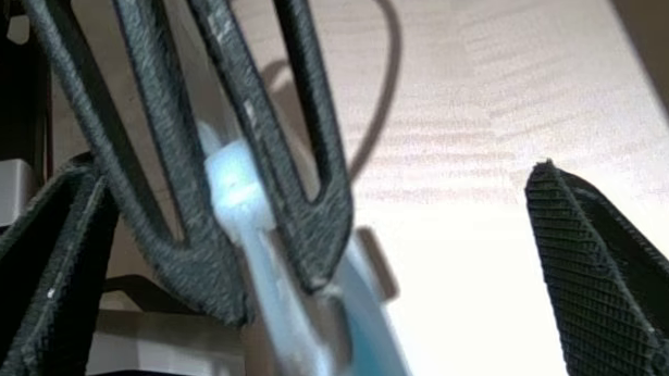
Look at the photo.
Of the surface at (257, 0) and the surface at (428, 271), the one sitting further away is the surface at (257, 0).
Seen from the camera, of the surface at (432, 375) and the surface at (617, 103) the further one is the surface at (617, 103).
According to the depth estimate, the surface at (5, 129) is 47.8 cm from the camera.
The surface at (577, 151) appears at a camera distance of 33.1 cm.
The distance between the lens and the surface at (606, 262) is 9.4 cm.
